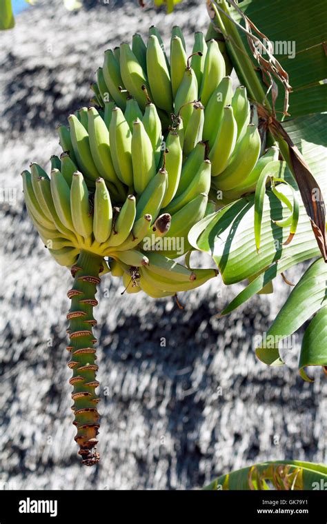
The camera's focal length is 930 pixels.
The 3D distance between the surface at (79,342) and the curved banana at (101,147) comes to 0.32 m.
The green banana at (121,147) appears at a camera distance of 1.48 m.
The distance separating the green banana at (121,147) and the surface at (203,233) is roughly 0.21 m.
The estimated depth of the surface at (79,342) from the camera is 1.40 m.
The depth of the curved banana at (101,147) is 1.49 m.
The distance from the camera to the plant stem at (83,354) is 1.39 m.
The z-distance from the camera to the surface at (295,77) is 1.78 m.
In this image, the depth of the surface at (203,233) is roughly 1.39 m.
